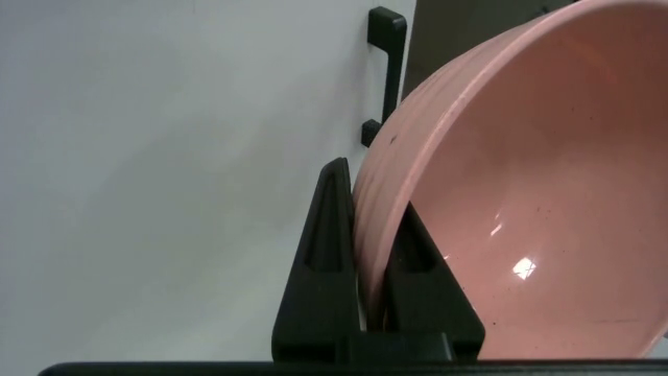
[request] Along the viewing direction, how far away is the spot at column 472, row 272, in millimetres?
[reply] 157 mm.
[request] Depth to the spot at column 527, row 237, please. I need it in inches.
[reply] 6.2 in.
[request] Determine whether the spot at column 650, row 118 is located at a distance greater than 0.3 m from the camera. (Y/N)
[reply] N.
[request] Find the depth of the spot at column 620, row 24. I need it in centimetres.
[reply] 9.3 cm.
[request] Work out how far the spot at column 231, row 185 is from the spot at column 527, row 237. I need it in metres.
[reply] 0.174 m.
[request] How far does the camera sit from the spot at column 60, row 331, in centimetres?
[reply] 20.0 cm.
